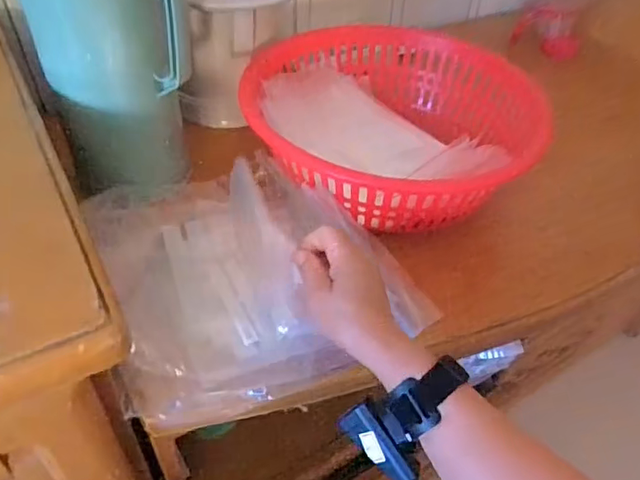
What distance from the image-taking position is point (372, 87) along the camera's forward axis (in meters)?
0.78

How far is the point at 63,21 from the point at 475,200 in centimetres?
43.0

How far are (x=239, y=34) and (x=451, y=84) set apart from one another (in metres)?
0.30

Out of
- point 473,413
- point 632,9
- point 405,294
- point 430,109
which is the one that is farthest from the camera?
point 632,9

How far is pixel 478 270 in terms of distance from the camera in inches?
22.40

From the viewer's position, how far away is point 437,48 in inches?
29.09

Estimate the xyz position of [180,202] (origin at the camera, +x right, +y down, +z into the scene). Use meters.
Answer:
(-0.158, -0.043, 0.611)

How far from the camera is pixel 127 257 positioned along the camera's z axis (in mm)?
548

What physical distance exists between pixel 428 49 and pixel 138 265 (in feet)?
1.61

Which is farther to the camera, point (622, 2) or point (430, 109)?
point (622, 2)

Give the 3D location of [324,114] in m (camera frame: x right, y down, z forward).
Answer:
(0.006, -0.160, 0.679)

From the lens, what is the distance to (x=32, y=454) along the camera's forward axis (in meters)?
0.37

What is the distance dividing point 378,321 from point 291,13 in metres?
0.65

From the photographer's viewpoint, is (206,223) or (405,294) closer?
(405,294)

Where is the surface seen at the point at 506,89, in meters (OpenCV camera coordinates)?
(0.240, -0.193, 0.674)

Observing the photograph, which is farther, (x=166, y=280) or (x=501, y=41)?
(x=501, y=41)

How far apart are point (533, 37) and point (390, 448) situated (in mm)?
910

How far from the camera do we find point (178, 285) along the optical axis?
0.54 metres

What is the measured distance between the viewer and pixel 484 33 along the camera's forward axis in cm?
106.0

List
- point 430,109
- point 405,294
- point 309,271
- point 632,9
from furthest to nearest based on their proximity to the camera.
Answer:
1. point 632,9
2. point 430,109
3. point 405,294
4. point 309,271

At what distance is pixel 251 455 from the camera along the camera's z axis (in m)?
0.68

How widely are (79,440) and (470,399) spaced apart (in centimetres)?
27.3

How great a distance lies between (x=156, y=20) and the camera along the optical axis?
0.51 metres
